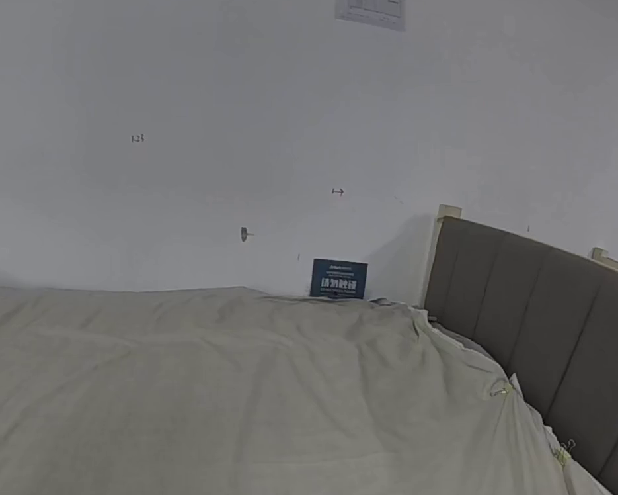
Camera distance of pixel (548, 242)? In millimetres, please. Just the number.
1299

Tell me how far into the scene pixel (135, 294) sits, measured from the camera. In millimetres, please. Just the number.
1006

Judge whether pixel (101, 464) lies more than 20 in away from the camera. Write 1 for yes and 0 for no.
0

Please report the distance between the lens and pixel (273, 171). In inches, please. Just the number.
44.1

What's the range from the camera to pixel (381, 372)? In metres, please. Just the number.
0.664

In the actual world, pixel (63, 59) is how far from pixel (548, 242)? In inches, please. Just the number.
70.3

